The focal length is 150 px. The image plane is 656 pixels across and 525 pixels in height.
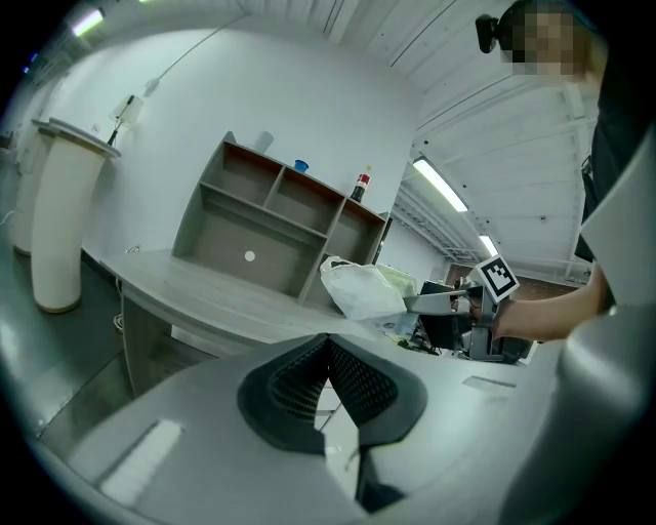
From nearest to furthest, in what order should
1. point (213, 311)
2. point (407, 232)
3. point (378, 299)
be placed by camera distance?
1. point (378, 299)
2. point (213, 311)
3. point (407, 232)

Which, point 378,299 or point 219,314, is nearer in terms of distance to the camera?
point 378,299

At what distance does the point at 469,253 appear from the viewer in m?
3.677

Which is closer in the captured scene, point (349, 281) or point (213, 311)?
point (349, 281)

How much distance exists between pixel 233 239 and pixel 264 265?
0.203 meters

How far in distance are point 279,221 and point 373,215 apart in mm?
479

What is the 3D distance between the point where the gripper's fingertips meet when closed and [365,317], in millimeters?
76

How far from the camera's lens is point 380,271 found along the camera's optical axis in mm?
209

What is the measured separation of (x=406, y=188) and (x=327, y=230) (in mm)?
2865

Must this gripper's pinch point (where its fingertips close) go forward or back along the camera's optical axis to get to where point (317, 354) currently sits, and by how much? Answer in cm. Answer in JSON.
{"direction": "back", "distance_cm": 2.3}

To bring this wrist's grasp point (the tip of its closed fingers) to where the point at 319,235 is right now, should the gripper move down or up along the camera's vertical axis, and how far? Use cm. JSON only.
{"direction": "up", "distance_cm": 16.4}

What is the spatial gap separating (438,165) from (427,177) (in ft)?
1.046

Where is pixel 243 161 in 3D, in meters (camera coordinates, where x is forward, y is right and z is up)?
(0.645, -0.425, 0.497)

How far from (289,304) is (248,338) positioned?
12.90 inches

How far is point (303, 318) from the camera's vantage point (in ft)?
1.895

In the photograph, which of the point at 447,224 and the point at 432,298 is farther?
the point at 447,224

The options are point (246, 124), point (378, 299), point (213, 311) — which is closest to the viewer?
point (378, 299)

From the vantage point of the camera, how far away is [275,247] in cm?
75.2

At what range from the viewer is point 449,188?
1.680 meters

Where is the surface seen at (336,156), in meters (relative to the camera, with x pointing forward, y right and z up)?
(0.784, 0.049, 0.592)

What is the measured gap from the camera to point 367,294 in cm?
18.0

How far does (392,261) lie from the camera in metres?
3.860

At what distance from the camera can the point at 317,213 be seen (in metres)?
0.796

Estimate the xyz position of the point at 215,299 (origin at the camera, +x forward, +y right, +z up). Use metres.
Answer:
(0.413, -0.349, -0.124)

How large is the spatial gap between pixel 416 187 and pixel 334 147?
2.635 metres

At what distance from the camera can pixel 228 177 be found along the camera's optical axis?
2.094 feet

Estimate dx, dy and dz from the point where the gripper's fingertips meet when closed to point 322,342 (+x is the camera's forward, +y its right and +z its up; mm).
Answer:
(-16, -12, -1)
